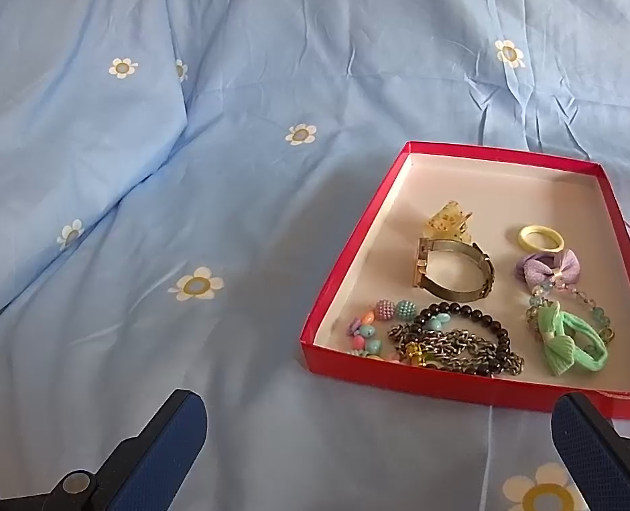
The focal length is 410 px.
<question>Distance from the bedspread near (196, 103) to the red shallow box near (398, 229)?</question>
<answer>About 0.501 m apart.</answer>
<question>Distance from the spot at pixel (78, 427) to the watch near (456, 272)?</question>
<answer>About 0.303 m apart.</answer>
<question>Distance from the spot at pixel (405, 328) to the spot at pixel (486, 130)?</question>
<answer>About 0.377 m apart.</answer>
